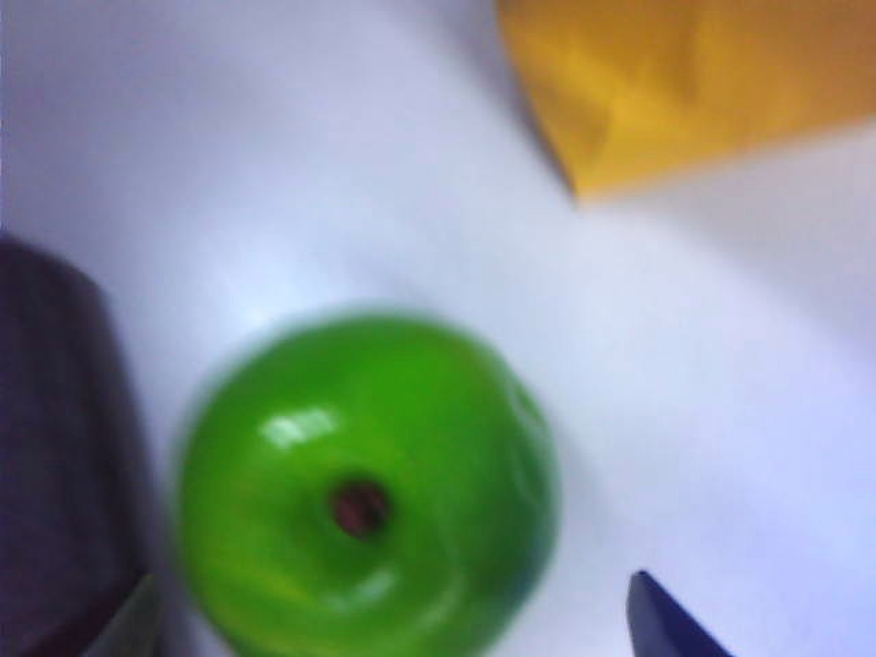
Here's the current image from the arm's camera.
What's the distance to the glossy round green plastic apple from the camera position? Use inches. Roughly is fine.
4
